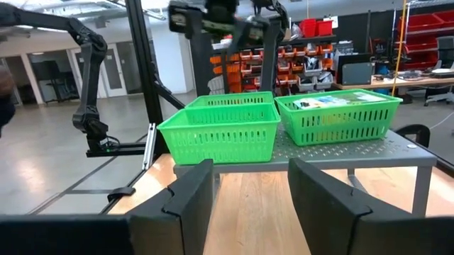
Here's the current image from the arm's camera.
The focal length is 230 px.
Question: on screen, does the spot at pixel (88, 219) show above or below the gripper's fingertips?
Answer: below

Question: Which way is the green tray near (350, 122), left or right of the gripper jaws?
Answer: right

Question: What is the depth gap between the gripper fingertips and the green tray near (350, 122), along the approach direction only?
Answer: 7.8 inches

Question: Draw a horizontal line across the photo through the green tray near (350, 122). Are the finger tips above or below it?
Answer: below

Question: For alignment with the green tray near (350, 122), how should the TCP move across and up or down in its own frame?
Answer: 6.2 inches right, 1.8 inches down

